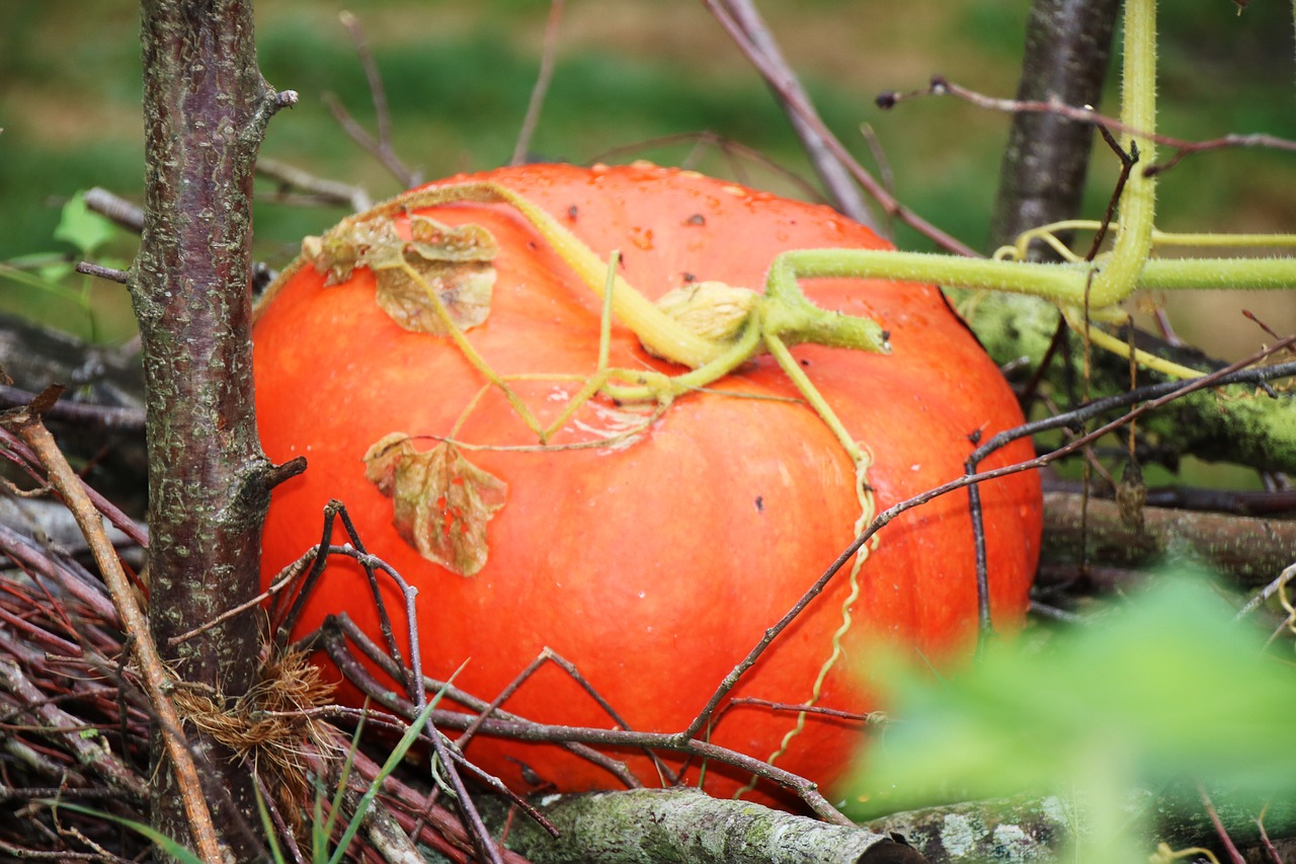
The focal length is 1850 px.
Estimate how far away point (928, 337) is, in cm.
82.7
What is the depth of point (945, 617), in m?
0.77
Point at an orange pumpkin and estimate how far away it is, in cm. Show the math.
Position in the image: (643, 481)
Opposite edges: (260, 397), (1032, 553)
Size in pixels = √((1032 - 260)² + (553 - 397)²) = 788 px
Actual size ≈ 32.0 cm
Depth = focal length × actual size / size in pixels = 1850 × 32.0 / 788 = 75.1 cm
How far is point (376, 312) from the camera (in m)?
0.79
